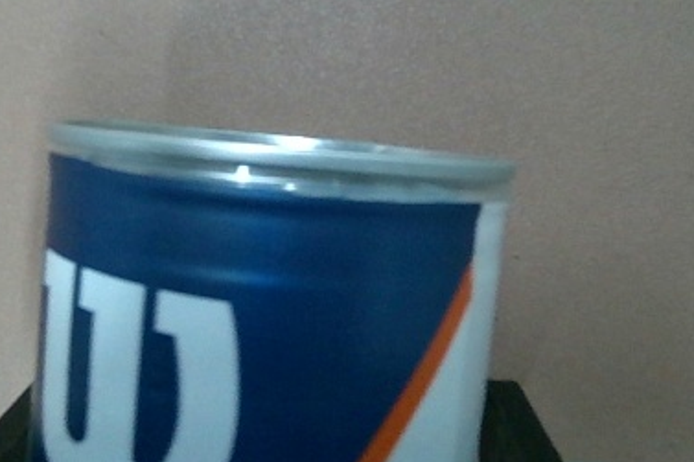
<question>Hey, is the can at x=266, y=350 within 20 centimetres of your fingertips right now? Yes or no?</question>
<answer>Yes</answer>
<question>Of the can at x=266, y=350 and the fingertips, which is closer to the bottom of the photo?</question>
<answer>The fingertips</answer>
